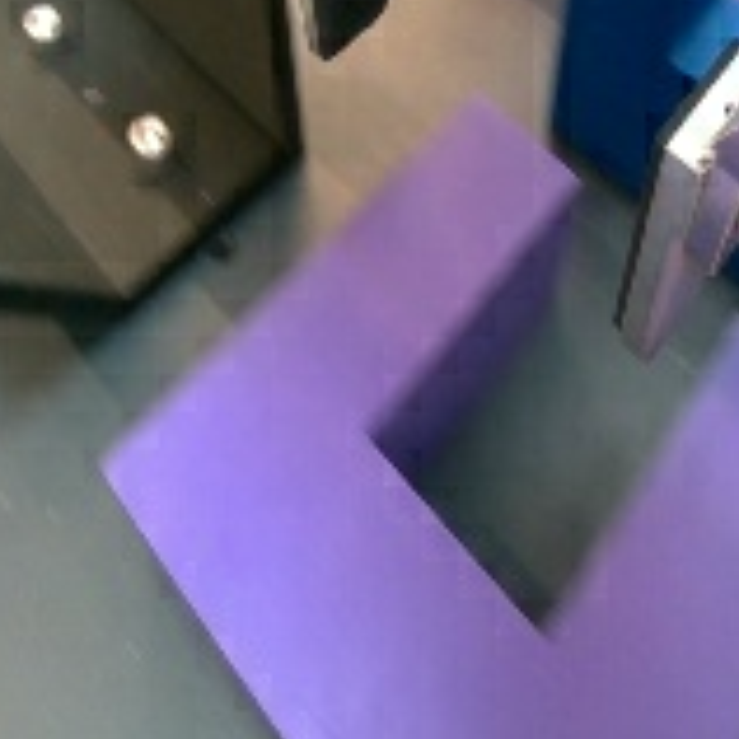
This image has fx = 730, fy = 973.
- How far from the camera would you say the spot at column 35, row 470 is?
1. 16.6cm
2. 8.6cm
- 1. 16.6cm
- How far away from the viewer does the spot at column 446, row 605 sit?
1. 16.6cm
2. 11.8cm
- 2. 11.8cm
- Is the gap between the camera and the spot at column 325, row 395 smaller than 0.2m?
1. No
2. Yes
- 2. Yes
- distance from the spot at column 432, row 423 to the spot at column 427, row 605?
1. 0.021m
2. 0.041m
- 2. 0.041m
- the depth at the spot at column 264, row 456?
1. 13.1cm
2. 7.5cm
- 1. 13.1cm
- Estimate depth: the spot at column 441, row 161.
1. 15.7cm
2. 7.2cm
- 1. 15.7cm
